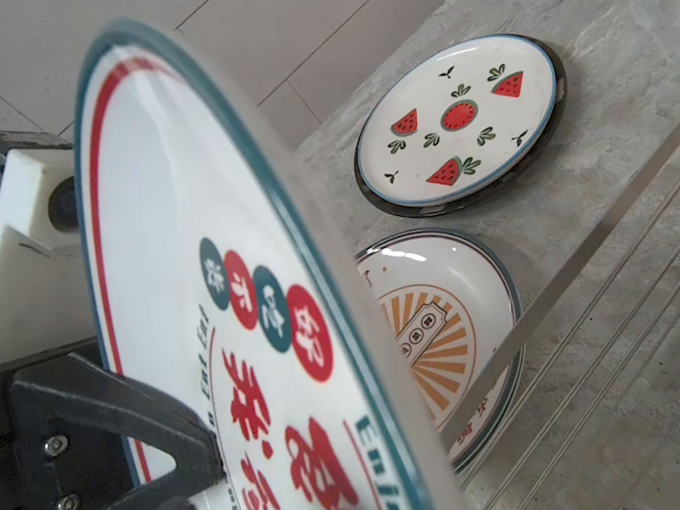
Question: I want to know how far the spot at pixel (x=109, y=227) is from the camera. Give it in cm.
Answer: 17.6 centimetres.

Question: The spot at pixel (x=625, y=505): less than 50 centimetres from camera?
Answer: Yes.

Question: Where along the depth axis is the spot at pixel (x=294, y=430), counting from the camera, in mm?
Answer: 123 millimetres.

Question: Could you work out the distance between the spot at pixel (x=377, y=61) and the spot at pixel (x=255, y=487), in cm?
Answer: 66.8 centimetres.

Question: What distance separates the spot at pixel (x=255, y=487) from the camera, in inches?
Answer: 6.2 inches.

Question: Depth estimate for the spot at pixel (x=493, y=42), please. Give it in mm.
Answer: 515 millimetres.

